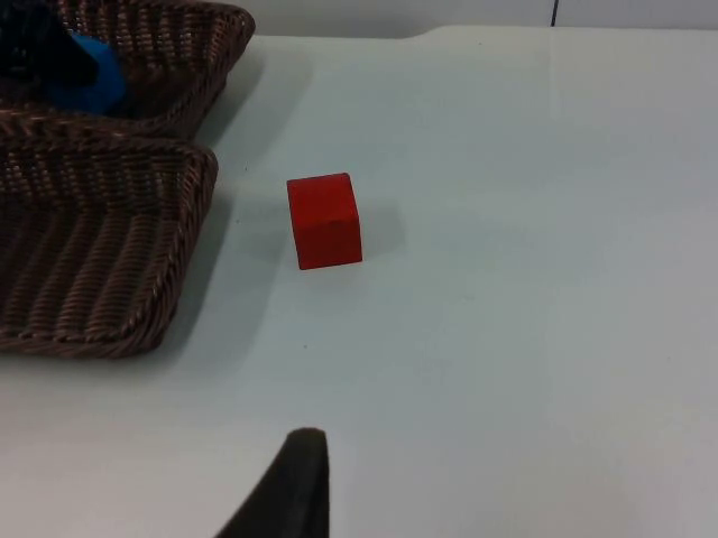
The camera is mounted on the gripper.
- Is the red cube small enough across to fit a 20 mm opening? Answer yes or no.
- No
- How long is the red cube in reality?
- Around 66 mm
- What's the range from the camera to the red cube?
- Around 478 mm
